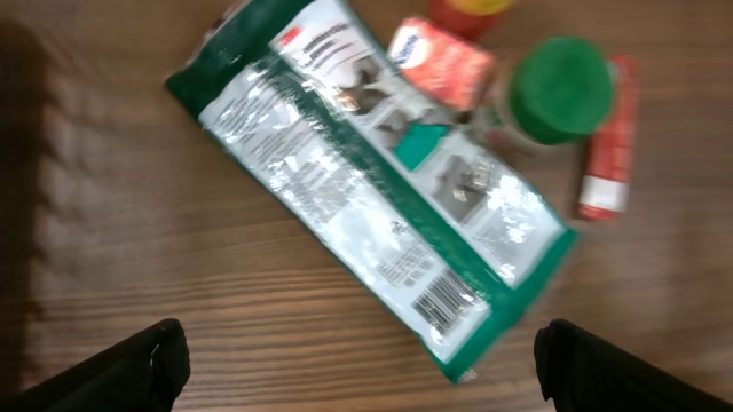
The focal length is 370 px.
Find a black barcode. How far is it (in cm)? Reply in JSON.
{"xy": [449, 296], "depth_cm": 24.9}
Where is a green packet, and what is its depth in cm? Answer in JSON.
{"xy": [441, 229], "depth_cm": 24.7}
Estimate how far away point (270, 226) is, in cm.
27.4
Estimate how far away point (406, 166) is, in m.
0.244
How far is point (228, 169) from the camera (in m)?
0.275
